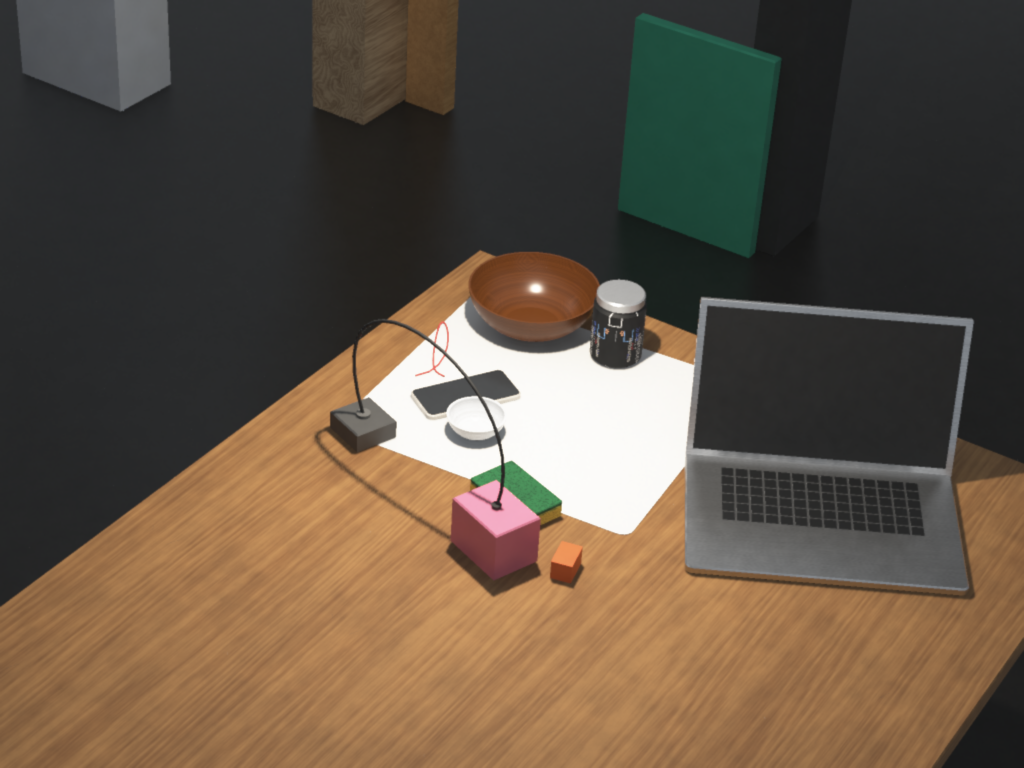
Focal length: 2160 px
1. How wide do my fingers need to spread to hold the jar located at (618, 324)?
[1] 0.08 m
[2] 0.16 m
1
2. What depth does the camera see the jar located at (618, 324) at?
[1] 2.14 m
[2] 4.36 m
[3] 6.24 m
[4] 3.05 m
4
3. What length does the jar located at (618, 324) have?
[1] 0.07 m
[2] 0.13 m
2
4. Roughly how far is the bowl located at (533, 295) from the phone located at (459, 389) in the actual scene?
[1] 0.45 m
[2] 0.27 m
2
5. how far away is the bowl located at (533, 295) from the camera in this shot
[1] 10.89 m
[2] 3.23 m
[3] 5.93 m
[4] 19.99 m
2
